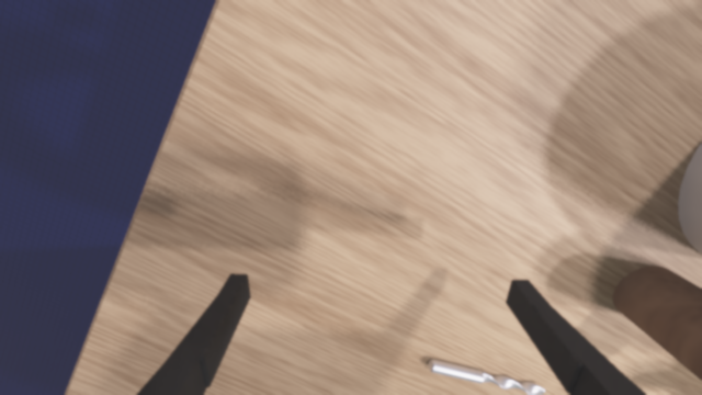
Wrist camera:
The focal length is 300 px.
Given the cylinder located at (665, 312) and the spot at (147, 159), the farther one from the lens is the spot at (147, 159).
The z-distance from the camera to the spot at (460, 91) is 10 centimeters.
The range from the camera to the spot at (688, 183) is 11 centimeters.
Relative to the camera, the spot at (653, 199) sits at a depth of 12 centimeters.
